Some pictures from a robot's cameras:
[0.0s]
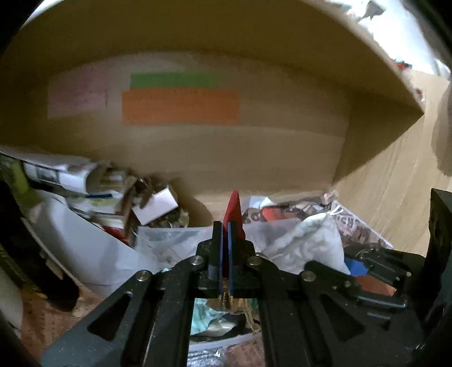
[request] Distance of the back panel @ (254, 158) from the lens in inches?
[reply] 13.8
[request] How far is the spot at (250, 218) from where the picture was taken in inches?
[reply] 15.8
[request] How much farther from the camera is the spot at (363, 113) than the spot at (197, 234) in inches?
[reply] 3.1
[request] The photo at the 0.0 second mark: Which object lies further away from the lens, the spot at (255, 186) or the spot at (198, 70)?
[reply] spot at (255, 186)
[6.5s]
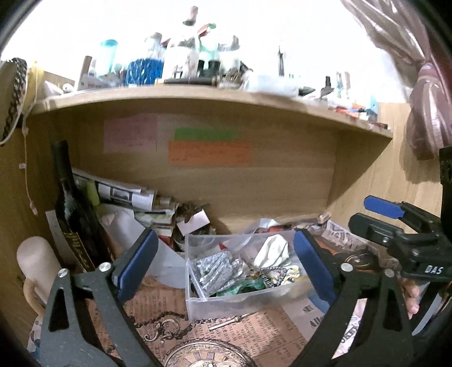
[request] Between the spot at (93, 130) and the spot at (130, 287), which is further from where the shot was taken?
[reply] spot at (93, 130)
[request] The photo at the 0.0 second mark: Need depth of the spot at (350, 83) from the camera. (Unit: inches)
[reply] 9.5
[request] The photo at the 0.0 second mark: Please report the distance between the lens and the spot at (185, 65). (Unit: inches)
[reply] 9.0
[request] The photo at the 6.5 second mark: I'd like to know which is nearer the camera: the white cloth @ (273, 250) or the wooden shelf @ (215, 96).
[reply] wooden shelf
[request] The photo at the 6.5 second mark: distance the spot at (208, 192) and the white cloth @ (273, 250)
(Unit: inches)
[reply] 8.6
